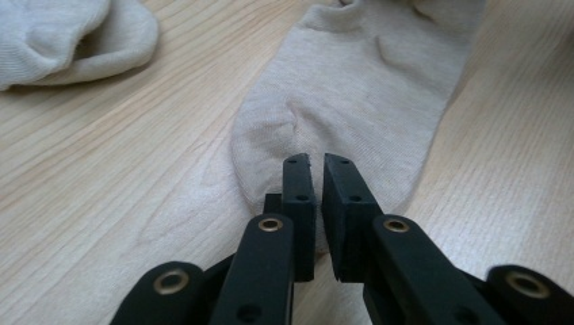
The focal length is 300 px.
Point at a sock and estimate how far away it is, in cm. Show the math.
Pixel: (347, 98)
Edge pixels: (241, 106), (444, 106)
Span in the image = 444 - 241 = 203 px
Real span ≈ 9.3 cm
Depth = focal length * real span / span in the image = 300 * 9.3 / 203 = 13.7 cm
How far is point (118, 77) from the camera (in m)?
0.142
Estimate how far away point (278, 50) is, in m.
0.151
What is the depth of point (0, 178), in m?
0.116
